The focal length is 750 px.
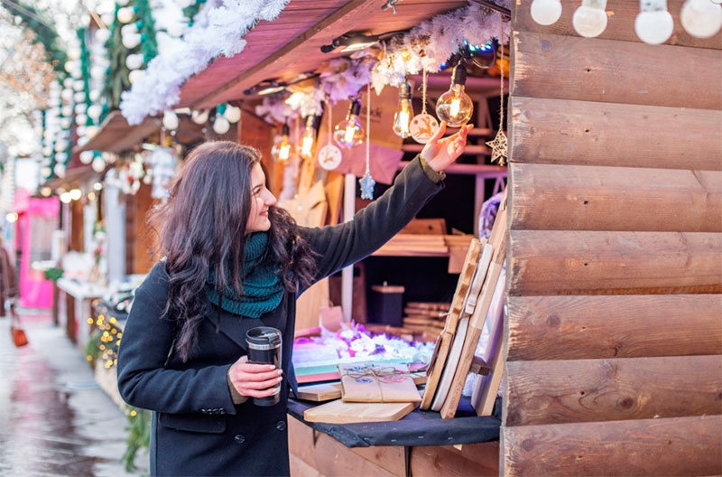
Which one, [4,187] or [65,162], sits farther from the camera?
[4,187]

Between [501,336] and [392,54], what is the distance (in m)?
1.32

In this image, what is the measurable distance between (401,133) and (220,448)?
1.58 meters

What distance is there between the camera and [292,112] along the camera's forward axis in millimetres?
4980

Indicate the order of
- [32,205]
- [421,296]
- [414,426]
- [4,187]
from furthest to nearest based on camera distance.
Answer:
1. [4,187]
2. [32,205]
3. [421,296]
4. [414,426]

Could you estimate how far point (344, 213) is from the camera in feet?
15.5

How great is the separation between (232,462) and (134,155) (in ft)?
22.5

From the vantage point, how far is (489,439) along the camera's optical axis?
235cm

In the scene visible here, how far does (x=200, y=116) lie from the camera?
5.88 m

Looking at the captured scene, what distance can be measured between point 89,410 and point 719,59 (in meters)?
7.06

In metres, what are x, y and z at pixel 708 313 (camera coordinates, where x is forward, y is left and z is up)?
(2.19, -1.02, -0.22)

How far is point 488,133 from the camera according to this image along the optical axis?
16.9 feet

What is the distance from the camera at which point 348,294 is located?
486cm

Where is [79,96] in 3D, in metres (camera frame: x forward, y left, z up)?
(11.26, 4.22, 2.13)

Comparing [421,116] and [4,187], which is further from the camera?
[4,187]

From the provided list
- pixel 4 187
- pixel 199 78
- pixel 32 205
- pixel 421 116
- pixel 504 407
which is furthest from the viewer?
pixel 4 187

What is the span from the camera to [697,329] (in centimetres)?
218

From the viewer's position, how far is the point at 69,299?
1186cm

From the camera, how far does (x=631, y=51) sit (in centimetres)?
215

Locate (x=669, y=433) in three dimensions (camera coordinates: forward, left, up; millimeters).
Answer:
(2148, -882, -557)

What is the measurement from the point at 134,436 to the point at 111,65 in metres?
4.66

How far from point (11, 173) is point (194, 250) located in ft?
82.3

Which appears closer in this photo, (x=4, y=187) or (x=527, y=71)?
(x=527, y=71)
